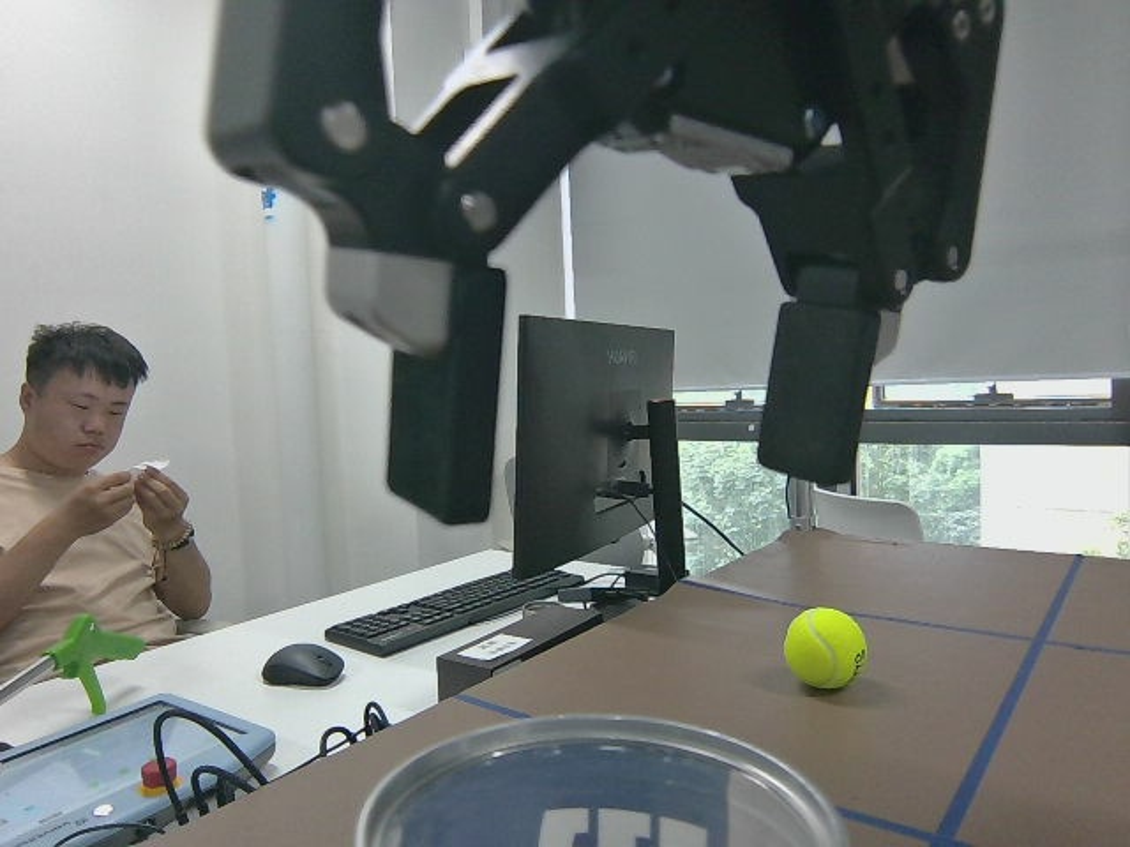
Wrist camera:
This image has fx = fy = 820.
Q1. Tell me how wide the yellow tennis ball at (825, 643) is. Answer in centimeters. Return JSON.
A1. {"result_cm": 6.6}

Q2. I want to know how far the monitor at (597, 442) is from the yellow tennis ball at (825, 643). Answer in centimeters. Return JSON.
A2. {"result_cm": 50.2}

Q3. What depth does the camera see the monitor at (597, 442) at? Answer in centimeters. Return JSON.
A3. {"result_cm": 112.5}

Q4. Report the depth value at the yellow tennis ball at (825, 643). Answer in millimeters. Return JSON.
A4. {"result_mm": 681}

